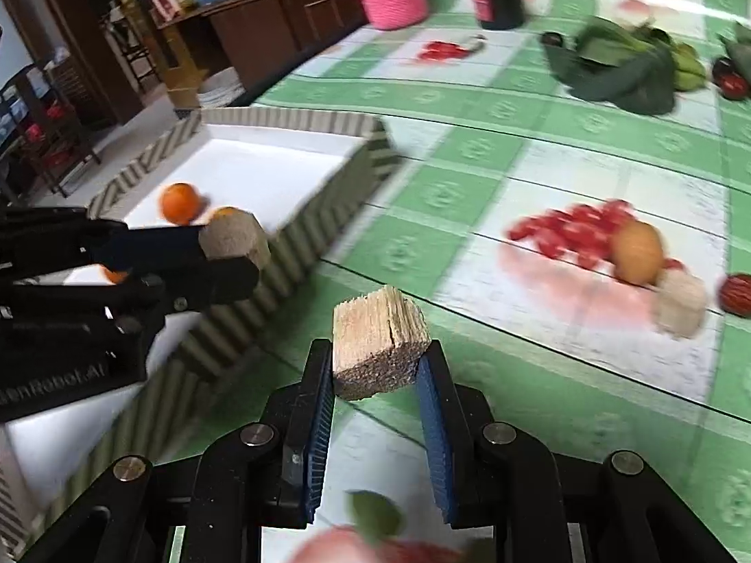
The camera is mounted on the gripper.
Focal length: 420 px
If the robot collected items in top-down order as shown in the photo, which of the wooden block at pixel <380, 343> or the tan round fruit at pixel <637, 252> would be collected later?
the wooden block

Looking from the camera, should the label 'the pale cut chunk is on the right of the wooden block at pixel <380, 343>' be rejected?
no

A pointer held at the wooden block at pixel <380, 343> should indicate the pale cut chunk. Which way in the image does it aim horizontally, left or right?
right

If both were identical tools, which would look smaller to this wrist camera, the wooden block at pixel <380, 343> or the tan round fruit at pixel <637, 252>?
the tan round fruit

